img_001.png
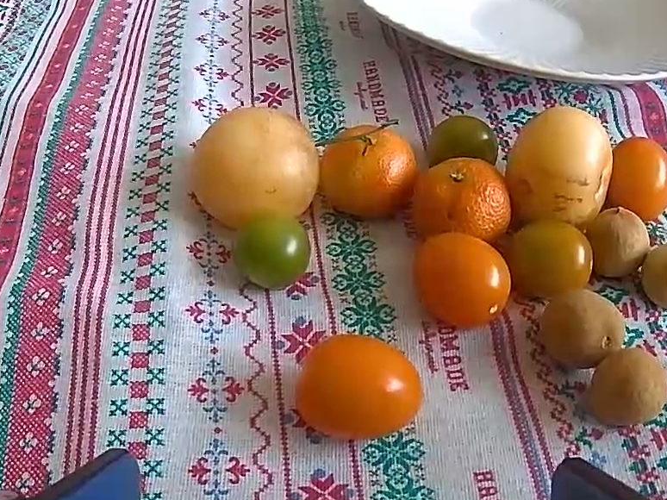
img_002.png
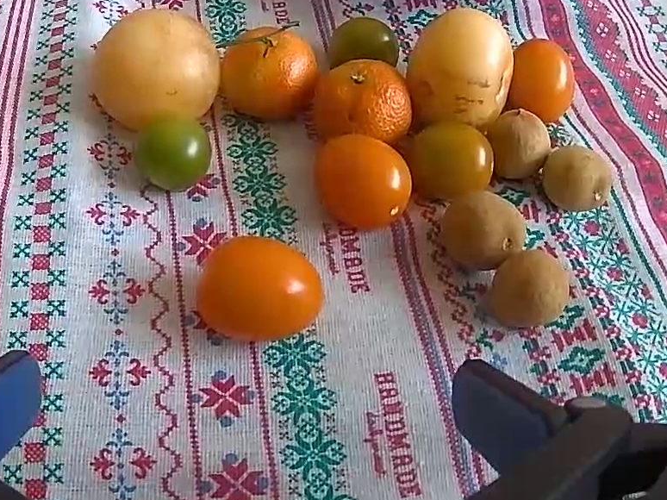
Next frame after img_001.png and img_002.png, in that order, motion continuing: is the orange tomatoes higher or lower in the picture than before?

Higher.

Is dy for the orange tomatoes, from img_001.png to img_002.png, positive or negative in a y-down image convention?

Negative.

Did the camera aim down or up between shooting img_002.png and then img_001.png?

Up.

